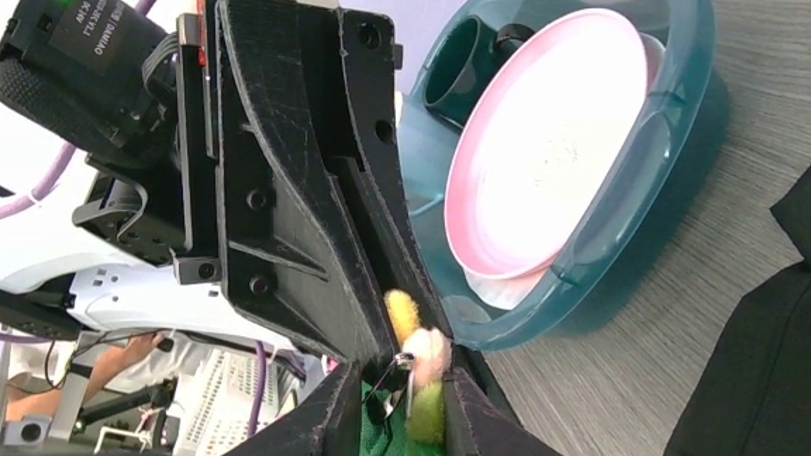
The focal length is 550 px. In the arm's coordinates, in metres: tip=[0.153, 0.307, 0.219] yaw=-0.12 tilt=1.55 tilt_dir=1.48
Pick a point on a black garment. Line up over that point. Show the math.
Black garment: at (777, 396)
Where the gripper would land: (401, 378)
Gap right in the image ≈ 0.015 m
Gap up in the image ≈ 0.047 m (measured parallel to the ground, though from here the point appears below the landing spot)
Image right, in the arm's axes = (cos(yaw), sin(yaw)) = (cos(-0.12), sin(-0.12)) = (0.993, -0.120)
Image up, in the arm's axes = (-sin(yaw), cos(yaw)) = (0.120, 0.993)
Move = gap right × image right + gap up × image up = 0.015 × (0.993, -0.120) + 0.047 × (0.120, 0.993) = (0.021, 0.045) m
New position = tip + move = (0.153, 0.307) + (0.021, 0.045) = (0.174, 0.352) m
Length of the move = √(0.021² + 0.045²) = 0.050 m
Already lined up (within 0.02 m)? 0.050 ≥ 0.02, so no
